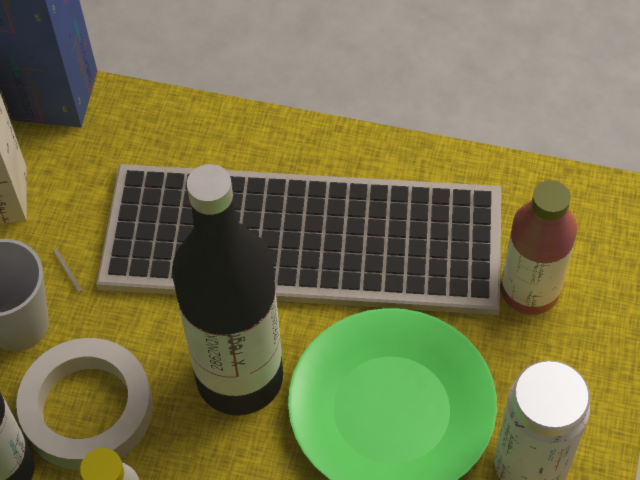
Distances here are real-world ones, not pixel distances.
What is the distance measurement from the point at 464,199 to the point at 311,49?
3.482ft

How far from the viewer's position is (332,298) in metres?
1.207

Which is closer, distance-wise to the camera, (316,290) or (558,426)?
(558,426)

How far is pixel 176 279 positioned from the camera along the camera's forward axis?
39.91 inches

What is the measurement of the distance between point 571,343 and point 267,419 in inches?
10.76

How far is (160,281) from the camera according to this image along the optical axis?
1.217 metres

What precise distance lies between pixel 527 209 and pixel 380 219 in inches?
6.84

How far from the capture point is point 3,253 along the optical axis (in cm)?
117.0

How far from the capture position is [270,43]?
7.462 ft

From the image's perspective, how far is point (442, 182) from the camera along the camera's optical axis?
1.283 meters

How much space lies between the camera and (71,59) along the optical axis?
4.143ft

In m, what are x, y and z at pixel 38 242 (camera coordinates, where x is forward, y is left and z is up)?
(1.257, 0.259, -0.002)

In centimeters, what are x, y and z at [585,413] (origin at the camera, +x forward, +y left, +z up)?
(101.1, -19.6, -12.8)

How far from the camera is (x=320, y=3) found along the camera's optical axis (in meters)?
2.317

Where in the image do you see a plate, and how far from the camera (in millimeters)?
(392,399), 1165 millimeters

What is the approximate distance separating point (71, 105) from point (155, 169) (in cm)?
10.2

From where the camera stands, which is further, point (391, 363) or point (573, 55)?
point (573, 55)

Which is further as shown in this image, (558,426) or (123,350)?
(123,350)
